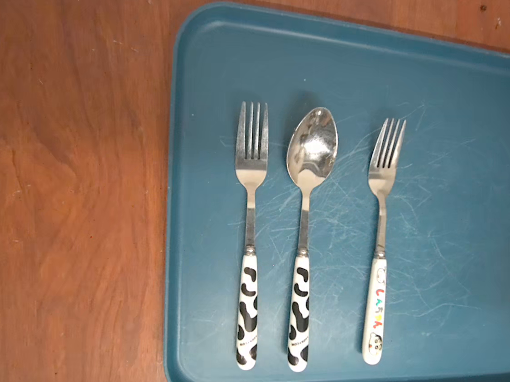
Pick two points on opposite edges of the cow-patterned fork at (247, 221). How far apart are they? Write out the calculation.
Physical size ~ 17.9 cm
Edge pixels: (239, 367), (254, 105)
Size in pixels = sqrt((254 - 239)**2 + (367 - 105)**2) = 262 px
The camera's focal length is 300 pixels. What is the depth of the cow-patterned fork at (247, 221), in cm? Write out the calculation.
Depth = focal length * physical size / size in pixels = 300 * 17.9 / 262 = 20.5 cm
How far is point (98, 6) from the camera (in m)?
0.197
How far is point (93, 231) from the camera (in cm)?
21.1
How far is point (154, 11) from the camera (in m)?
0.204
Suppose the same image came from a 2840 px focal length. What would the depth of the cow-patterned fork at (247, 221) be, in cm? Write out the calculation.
Depth = focal length * physical size / size in pixels = 2840 * 17.9 / 262 = 194.0 cm
